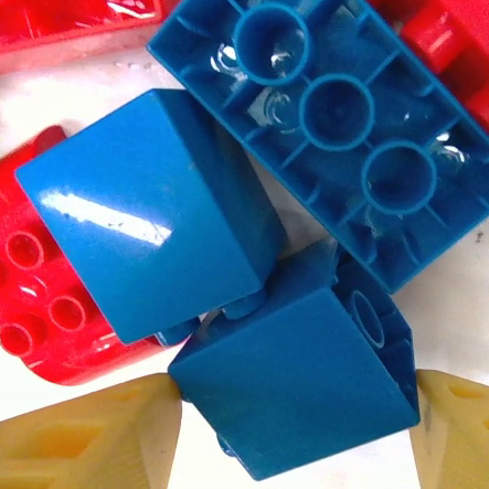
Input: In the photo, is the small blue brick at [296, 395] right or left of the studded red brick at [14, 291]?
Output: Right
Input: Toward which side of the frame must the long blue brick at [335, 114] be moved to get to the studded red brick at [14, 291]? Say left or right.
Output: Left
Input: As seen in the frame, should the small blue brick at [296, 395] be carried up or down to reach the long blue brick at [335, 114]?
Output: Up
